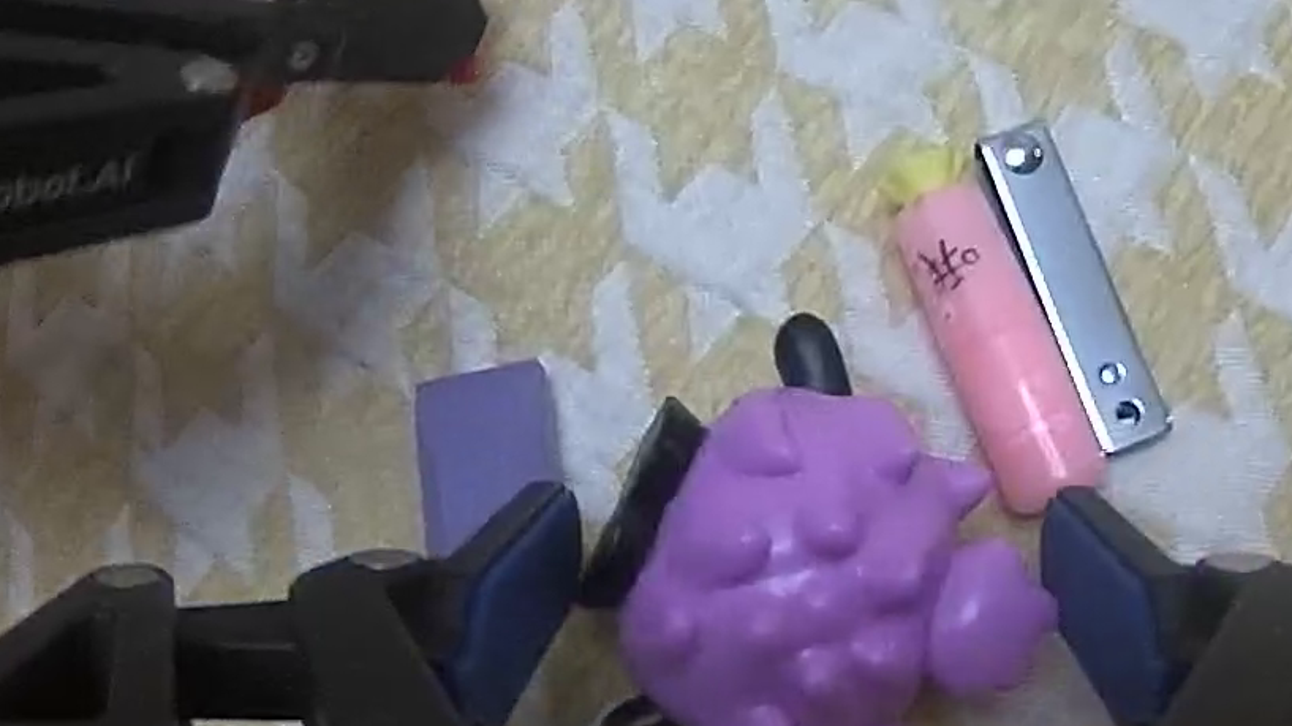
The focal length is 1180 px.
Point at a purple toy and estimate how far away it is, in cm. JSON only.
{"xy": [810, 579], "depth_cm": 12.7}
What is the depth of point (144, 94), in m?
0.108
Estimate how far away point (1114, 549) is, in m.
0.121
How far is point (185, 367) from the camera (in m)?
0.192
